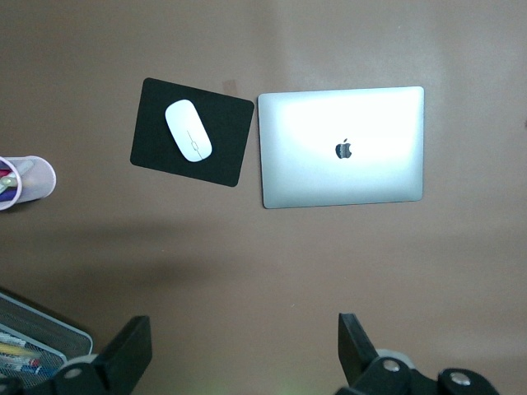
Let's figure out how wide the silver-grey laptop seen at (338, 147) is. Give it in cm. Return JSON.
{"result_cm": 21}

